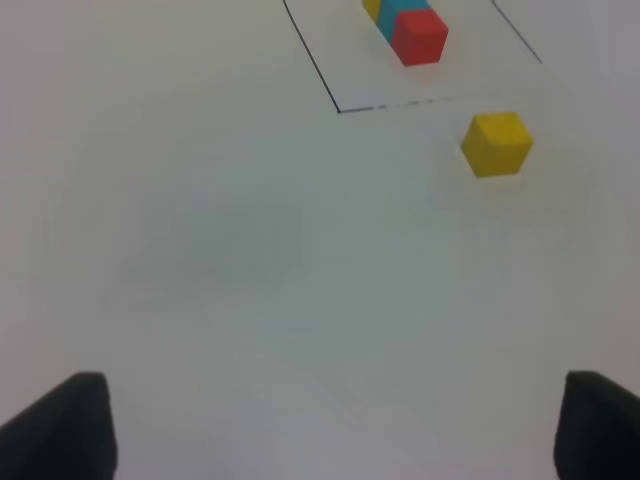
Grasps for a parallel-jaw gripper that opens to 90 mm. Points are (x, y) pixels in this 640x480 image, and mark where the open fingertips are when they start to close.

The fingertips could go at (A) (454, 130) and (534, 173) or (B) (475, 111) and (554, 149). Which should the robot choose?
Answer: A

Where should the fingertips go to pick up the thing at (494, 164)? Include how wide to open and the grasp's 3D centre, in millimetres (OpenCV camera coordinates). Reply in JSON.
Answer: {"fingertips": [[443, 152], [540, 152]], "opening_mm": 85, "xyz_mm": [148, -72, 520]}

